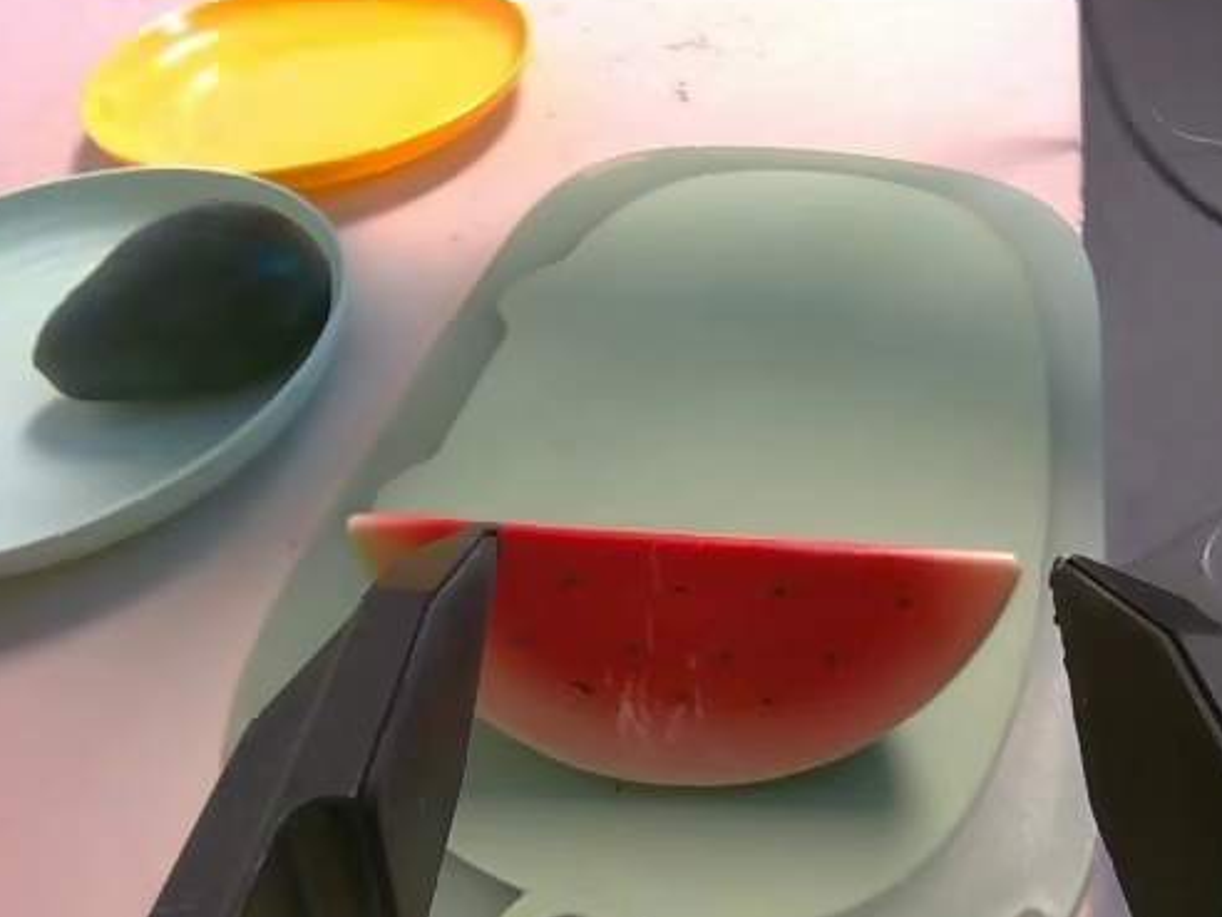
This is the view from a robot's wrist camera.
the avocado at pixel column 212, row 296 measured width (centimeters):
5.5
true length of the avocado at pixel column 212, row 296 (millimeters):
91
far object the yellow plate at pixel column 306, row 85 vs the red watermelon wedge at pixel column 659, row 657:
yellow plate
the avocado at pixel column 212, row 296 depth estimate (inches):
11.8
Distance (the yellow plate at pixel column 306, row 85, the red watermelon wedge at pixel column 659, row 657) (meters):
0.390
